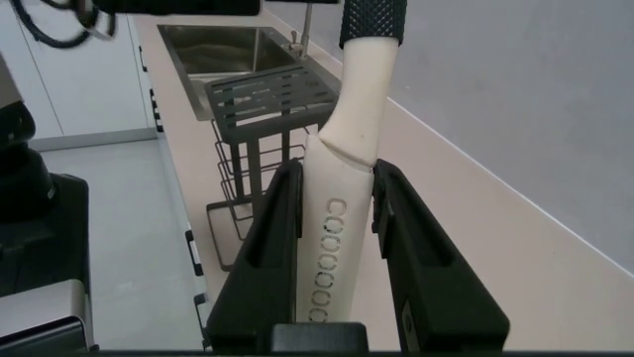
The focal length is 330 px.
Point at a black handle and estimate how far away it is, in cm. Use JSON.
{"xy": [372, 19], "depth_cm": 10.3}
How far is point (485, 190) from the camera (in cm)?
53.1
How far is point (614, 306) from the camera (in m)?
0.39
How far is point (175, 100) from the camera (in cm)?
66.9
